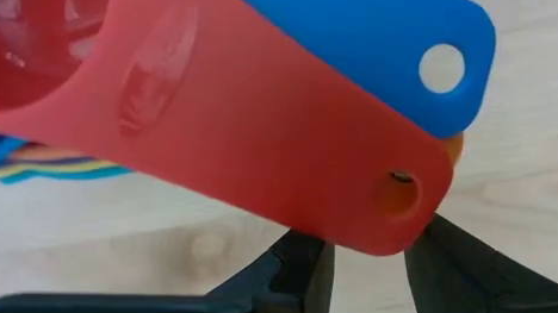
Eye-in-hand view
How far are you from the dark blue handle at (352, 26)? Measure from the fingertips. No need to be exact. Around 0.06 metres, I'd say.
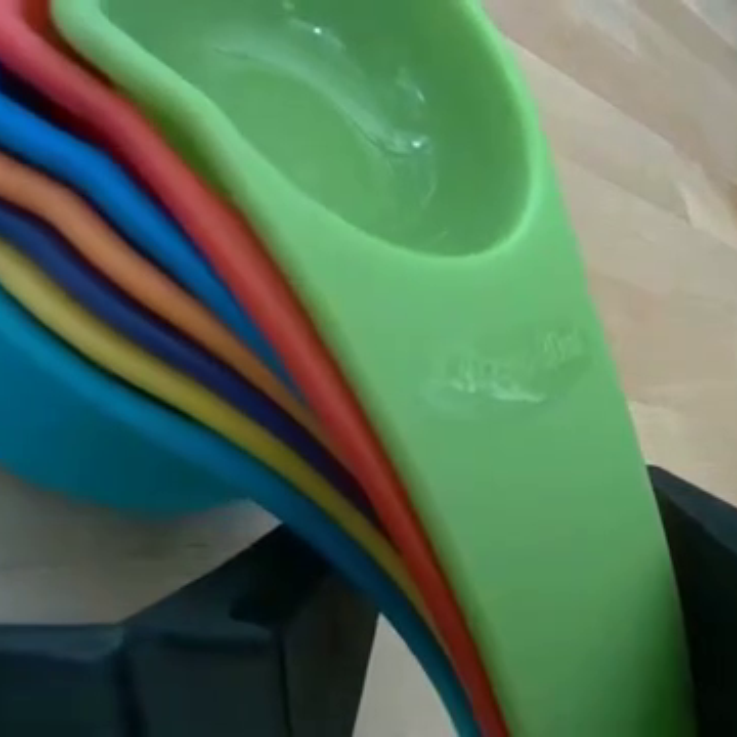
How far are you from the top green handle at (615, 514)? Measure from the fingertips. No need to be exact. Around 0.04 metres, I'd say.
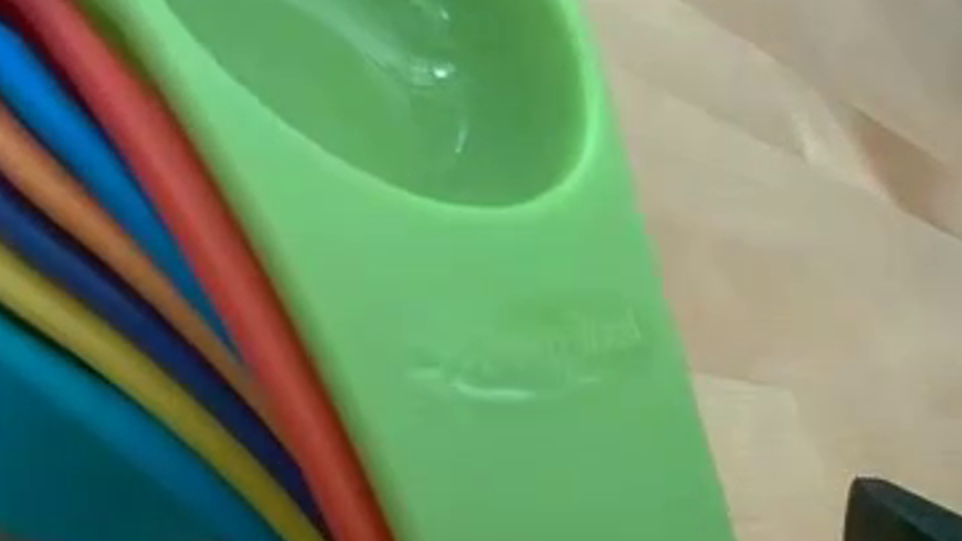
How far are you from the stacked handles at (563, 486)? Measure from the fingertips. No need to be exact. Around 0.04 metres, I'd say.
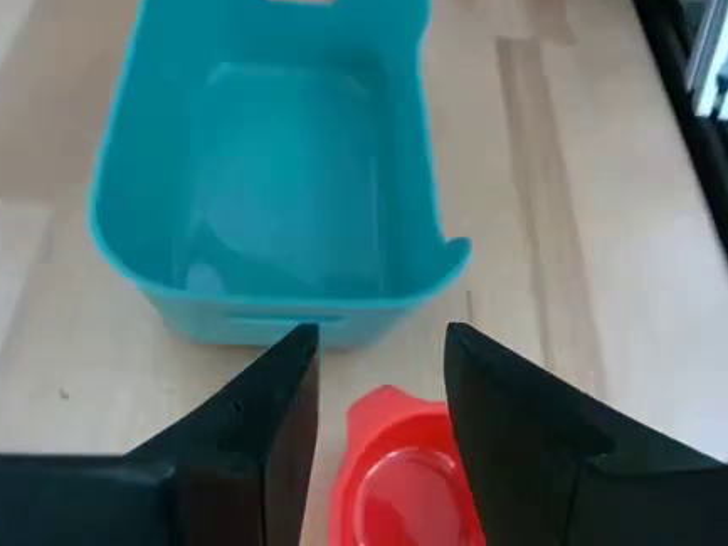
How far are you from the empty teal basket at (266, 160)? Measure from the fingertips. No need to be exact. Around 0.14 metres, I'd say.
